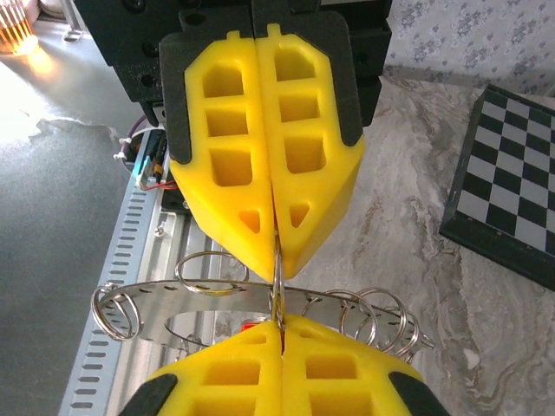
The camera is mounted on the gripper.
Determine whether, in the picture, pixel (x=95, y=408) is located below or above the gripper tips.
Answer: below
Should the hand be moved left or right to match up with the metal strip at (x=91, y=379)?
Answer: left
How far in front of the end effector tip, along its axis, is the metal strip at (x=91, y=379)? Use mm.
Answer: 152
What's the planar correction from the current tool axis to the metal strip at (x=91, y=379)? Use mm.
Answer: 180 to the left, 213 down
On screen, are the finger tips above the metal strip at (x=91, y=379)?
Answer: yes
